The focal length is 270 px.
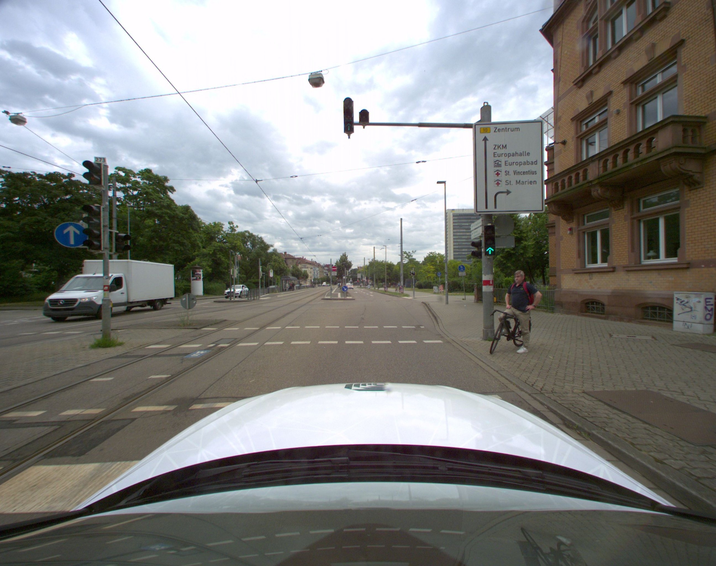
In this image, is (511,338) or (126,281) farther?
(126,281)

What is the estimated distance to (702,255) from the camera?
23.1 feet

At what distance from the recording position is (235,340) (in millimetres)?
7568

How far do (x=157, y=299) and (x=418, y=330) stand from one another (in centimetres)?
1686

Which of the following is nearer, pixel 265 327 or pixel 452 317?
pixel 265 327

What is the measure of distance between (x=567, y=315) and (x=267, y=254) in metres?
62.6

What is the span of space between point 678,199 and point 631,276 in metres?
2.46

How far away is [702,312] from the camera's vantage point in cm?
678

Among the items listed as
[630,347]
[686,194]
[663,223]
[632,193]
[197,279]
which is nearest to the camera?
[630,347]

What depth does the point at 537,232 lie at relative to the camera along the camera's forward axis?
37.6m

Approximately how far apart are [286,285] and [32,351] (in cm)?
4682

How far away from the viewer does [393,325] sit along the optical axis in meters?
10.0

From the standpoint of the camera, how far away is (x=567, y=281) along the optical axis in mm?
11306

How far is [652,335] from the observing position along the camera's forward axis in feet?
22.1

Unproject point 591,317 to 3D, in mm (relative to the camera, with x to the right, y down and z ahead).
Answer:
(8637, 1360, 10148)

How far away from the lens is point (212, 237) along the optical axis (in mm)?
43310

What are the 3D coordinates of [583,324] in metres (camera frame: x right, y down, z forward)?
(7.06, 1.37, 8.58)

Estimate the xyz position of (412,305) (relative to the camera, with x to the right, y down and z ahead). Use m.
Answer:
(3.82, 1.82, 20.58)

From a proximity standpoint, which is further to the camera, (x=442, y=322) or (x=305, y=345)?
(x=442, y=322)

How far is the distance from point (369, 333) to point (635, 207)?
31.5 feet

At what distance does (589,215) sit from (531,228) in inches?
1314

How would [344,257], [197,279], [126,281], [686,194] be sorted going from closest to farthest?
[686,194], [126,281], [197,279], [344,257]

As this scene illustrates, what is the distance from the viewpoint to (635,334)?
6.82 metres
